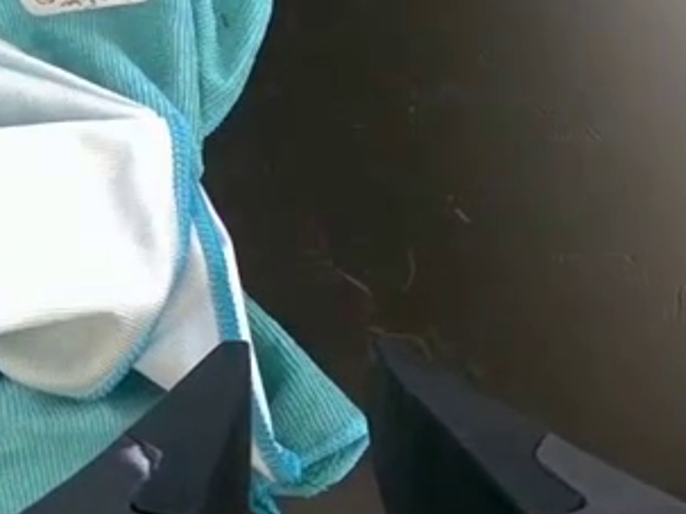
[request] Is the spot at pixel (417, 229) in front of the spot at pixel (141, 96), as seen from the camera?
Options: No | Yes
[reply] No
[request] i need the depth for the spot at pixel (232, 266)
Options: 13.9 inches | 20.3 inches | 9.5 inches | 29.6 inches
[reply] 9.5 inches
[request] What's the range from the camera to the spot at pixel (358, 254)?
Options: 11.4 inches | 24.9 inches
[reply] 11.4 inches
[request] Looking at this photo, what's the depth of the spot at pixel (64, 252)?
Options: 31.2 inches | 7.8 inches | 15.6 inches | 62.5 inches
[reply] 7.8 inches
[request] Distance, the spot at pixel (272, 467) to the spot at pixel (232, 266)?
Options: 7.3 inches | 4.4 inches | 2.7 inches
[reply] 2.7 inches
